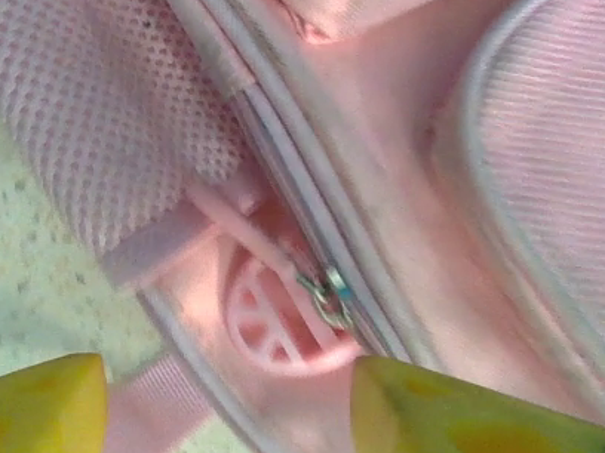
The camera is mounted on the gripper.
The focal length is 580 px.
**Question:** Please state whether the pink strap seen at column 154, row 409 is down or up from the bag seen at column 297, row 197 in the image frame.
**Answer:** down

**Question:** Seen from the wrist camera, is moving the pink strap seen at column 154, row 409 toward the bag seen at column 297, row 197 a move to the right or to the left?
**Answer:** right

